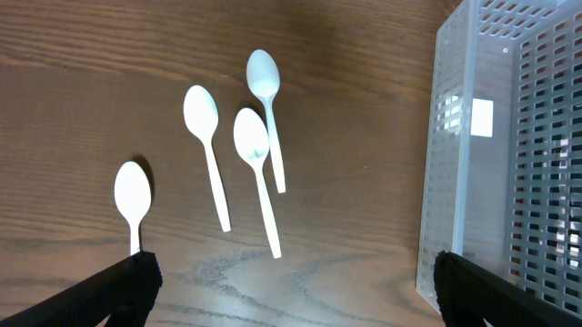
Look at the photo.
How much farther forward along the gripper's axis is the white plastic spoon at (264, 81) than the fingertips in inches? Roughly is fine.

11 inches forward.

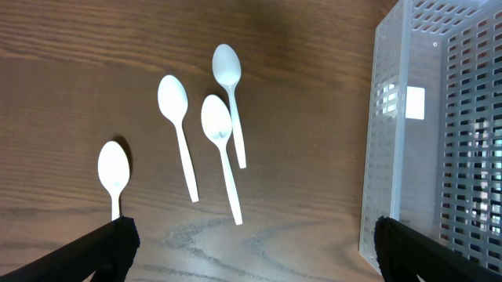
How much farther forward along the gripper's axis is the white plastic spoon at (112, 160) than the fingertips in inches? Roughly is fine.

8 inches forward.

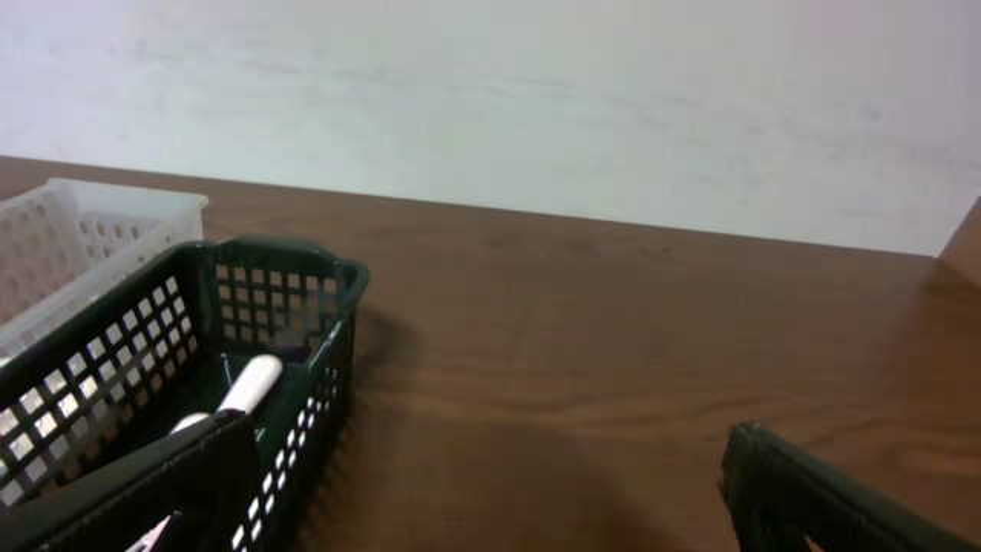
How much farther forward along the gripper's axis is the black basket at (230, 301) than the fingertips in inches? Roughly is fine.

9 inches forward.

